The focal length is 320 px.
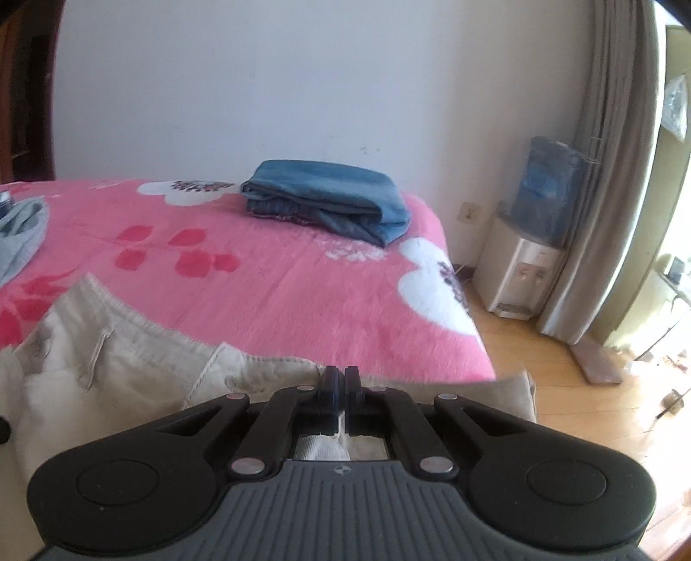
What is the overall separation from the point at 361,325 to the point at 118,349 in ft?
0.651

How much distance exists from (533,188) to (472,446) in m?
1.302

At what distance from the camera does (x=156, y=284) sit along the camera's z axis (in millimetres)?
293

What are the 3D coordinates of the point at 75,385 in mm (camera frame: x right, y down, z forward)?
(-168, 55, 147)

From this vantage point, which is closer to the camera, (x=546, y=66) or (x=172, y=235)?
(x=172, y=235)

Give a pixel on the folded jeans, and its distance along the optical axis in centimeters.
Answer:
(328, 202), 41.9 centimeters

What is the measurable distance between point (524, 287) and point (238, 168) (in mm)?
1297

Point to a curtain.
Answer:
(613, 172)

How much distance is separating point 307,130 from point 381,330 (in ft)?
3.671

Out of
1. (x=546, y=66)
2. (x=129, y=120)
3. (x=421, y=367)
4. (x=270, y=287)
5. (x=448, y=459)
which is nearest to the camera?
(x=448, y=459)

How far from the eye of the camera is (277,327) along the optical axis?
0.882 ft

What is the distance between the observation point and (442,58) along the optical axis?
3.130 feet

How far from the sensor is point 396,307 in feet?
1.025

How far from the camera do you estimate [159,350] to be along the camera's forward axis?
0.199 meters

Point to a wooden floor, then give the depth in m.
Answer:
[561,388], 0.948 m

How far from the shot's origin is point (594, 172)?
2.911 ft

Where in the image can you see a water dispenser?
(523, 263)

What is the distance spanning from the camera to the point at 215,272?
1.057 feet

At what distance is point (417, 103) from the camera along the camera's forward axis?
1.072 metres

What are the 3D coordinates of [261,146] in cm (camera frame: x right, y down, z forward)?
(-32.4, -61.4, 118.0)

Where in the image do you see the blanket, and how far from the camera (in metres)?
(302, 294), 0.311 metres

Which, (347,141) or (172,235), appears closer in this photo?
(172,235)
